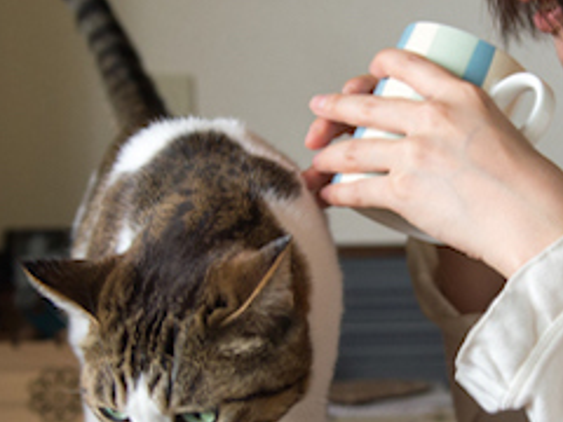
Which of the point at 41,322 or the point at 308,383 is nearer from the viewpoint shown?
the point at 308,383

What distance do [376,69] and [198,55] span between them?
1.07 m

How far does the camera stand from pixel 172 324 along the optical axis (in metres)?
0.73

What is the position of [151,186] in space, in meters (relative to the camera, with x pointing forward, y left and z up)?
(0.88, 0.10, 0.02)

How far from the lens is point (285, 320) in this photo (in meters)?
0.76

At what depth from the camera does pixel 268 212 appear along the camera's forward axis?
0.84m

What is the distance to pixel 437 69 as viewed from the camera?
70 centimetres

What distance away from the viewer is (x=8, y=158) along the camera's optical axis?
1820mm

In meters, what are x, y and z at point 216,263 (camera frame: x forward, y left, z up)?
(0.75, 0.04, -0.04)

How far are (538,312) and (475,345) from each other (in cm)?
4

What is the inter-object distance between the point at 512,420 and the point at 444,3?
3.02 ft

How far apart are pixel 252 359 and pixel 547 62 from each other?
3.55 ft

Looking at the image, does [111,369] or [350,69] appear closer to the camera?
[111,369]

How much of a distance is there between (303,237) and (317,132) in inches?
3.1

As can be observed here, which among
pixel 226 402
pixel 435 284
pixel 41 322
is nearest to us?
pixel 226 402

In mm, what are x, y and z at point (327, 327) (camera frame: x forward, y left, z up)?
(850, -35, -89)

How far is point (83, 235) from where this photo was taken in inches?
39.4

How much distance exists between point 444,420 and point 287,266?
2.55ft

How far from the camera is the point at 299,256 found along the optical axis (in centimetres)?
82

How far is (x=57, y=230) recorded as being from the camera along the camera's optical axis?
1.76m

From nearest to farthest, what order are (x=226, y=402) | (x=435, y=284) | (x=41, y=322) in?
1. (x=226, y=402)
2. (x=435, y=284)
3. (x=41, y=322)

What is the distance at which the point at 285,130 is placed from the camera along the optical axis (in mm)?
1761
